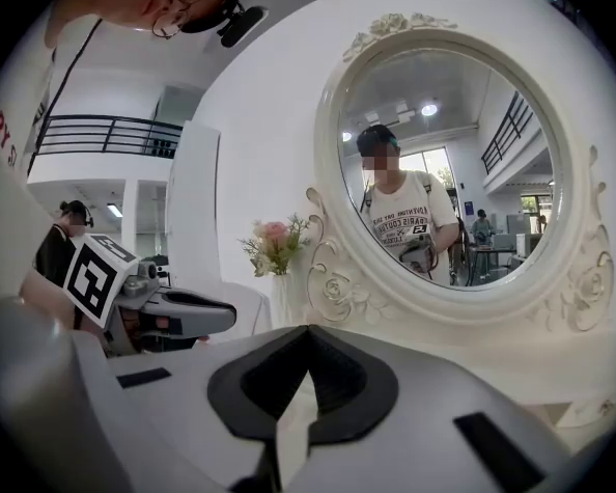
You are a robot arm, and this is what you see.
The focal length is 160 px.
Is the surface at x=213, y=199 located more distant from the camera compared to the surface at x=196, y=313? True or false?
true
Distance of the surface at x=375, y=201 from camera < 50 centimetres? True or false?
true
Of the surface at x=342, y=325 and the surface at x=217, y=259, which lies nearer to the camera?
surface at x=342, y=325
I need to know: is the surface at x=279, y=230 over 20 centimetres from the camera? True or false?
true
